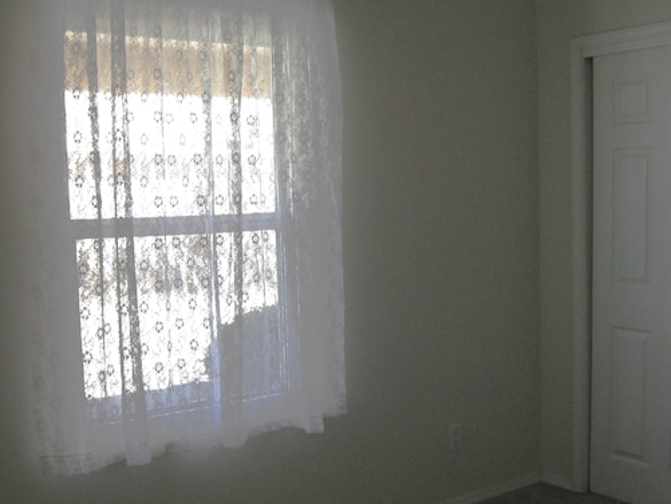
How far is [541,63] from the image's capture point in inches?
166

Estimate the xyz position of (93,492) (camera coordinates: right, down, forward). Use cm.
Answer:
(-86, 85, 296)

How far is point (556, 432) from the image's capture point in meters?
4.24

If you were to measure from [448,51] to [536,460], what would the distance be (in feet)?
6.89

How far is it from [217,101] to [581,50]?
6.20 ft

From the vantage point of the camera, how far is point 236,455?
130 inches

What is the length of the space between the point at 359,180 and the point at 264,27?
0.78 metres

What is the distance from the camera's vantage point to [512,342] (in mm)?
4207

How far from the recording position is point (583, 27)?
401 centimetres

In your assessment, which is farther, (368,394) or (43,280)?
(368,394)

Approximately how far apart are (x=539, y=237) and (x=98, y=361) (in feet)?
7.75

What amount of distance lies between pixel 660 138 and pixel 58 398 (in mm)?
2737

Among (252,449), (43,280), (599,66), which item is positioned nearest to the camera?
(43,280)

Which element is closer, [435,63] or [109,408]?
[109,408]

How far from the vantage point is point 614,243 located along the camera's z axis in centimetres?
397

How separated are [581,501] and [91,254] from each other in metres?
2.59

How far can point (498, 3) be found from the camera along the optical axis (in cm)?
407

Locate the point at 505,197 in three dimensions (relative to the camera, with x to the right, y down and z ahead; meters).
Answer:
(0.83, -0.27, 4.14)

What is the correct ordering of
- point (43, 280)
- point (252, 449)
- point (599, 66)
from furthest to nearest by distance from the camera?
1. point (599, 66)
2. point (252, 449)
3. point (43, 280)

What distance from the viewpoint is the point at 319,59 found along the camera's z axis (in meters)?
3.38

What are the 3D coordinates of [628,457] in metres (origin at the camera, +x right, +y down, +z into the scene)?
(1.39, 0.97, 3.97)

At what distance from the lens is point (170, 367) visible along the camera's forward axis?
3005mm

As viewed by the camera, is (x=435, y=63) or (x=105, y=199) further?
(x=435, y=63)
